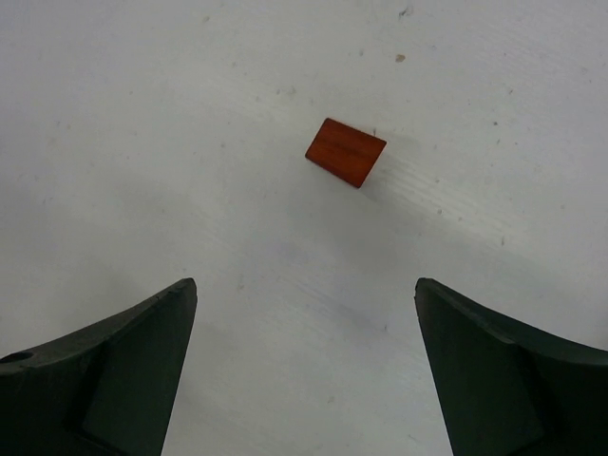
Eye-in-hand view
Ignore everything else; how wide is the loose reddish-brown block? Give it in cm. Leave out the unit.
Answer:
4
